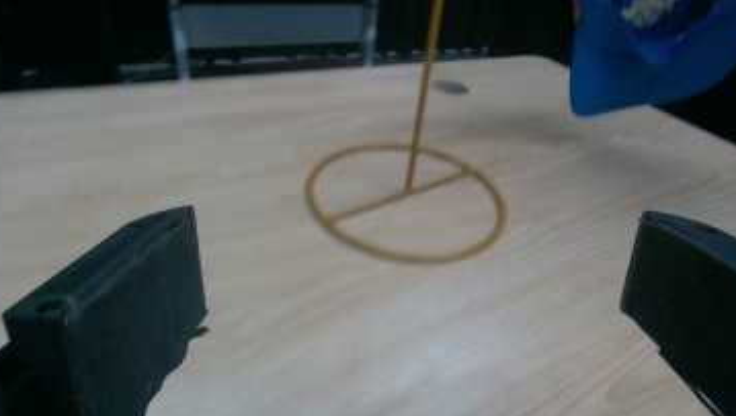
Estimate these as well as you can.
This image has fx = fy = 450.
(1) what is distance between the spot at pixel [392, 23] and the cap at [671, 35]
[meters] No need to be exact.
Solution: 2.22 meters
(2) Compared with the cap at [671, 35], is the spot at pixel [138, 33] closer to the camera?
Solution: no
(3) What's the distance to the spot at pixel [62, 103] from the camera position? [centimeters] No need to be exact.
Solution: 43 centimeters
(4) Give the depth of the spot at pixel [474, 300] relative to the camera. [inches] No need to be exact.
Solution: 11 inches
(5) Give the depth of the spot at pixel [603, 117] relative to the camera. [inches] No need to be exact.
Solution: 22 inches
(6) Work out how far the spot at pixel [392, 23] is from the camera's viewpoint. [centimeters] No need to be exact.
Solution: 241 centimeters
